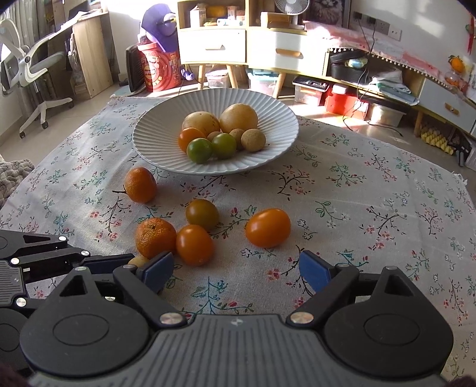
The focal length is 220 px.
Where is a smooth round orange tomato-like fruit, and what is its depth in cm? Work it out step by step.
Position in the image: (268, 227)
Edge pixels: (247, 238), (289, 219)
Size in the image = √((289 - 247)² + (238 - 219)²) = 46 px
Physical size ≈ 3.8 cm
Depth = focal length · physical size / size in the image = 220 · 3.8 / 46 = 18.2 cm
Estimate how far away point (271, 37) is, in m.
0.823
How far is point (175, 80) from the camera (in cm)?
123.5
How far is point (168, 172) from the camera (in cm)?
24.9
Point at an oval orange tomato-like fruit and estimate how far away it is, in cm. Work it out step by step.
Position in the image: (187, 135)
Edge pixels: (178, 145), (199, 130)
Size in the image = √((199 - 178)² + (145 - 130)²) = 26 px
Physical size ≈ 2.9 cm
Depth = focal length · physical size / size in the image = 220 · 2.9 / 26 = 24.5 cm
